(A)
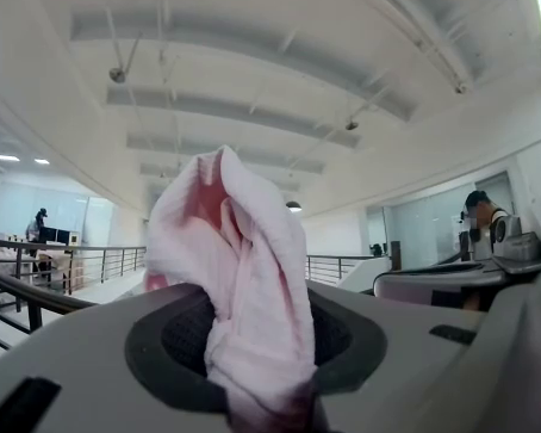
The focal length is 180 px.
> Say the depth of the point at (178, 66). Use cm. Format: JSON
{"estimate_cm": 188}
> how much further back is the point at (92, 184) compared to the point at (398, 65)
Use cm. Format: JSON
{"estimate_cm": 69}
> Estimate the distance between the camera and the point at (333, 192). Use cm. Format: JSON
{"estimate_cm": 505}
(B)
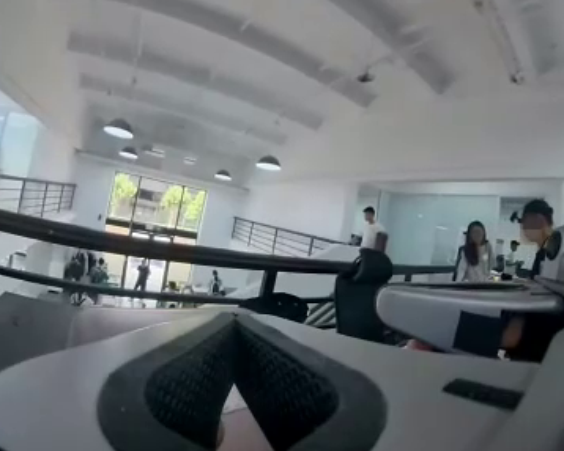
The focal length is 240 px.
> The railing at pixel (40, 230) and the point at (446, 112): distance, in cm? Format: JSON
{"estimate_cm": 491}
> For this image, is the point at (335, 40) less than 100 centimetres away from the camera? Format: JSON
{"estimate": false}
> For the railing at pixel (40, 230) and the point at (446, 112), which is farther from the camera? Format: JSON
{"estimate": "point at (446, 112)"}
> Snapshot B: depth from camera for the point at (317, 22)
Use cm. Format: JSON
{"estimate_cm": 247}
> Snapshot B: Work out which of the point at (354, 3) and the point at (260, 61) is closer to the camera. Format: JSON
{"estimate": "point at (354, 3)"}
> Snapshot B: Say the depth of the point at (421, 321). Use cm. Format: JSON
{"estimate_cm": 12}
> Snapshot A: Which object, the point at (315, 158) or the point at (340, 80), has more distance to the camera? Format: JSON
{"estimate": "point at (315, 158)"}
